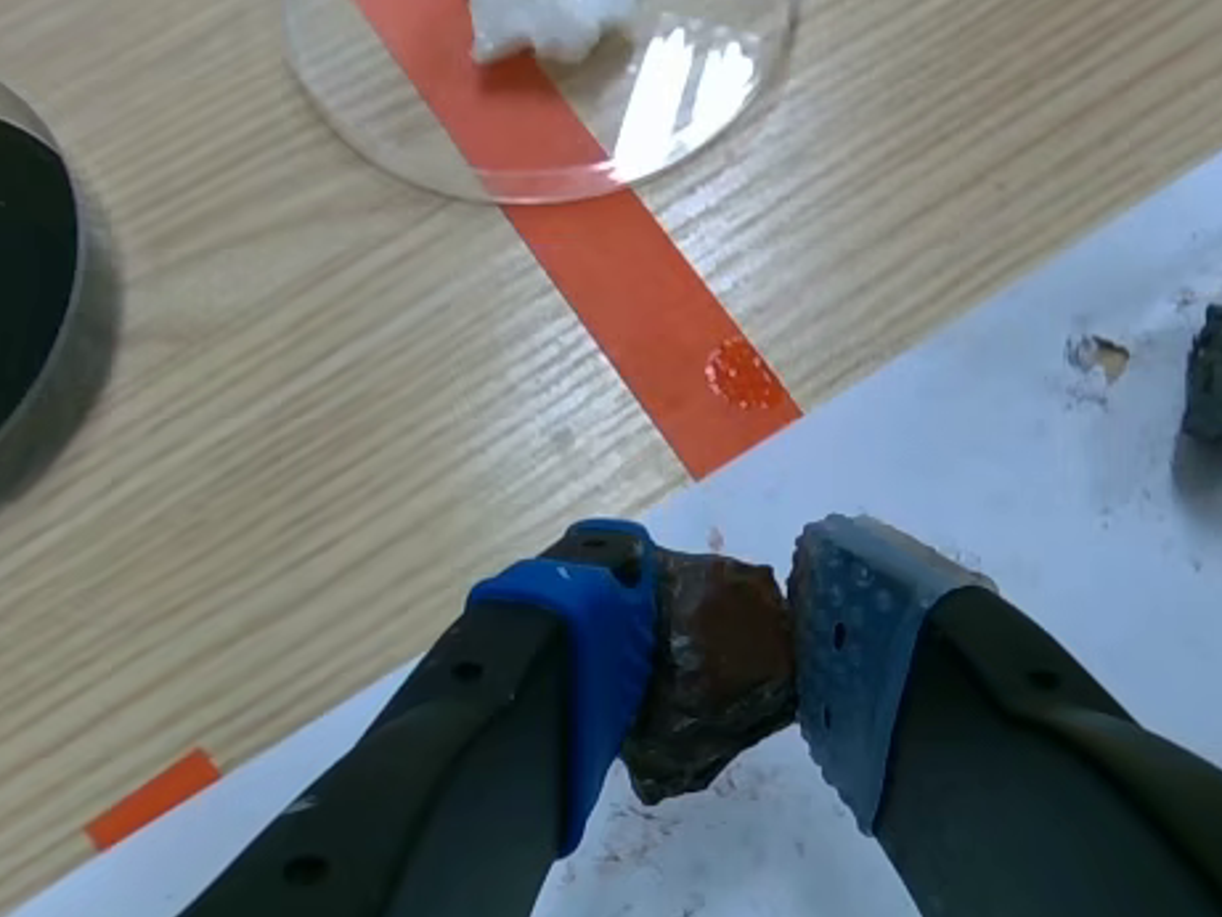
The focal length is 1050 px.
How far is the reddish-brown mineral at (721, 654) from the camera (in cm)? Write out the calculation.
Actual size ≈ 3.3 cm
Edge pixels: (696, 789), (739, 563)
Size in pixels = √((739 - 696)² + (789 - 563)²) = 230 px
Distance = focal length × actual size / size in pixels = 1050 × 3.3 / 230 = 15.1 cm
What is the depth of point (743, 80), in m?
0.176
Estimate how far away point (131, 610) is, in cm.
15.5
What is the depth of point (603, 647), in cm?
12.1
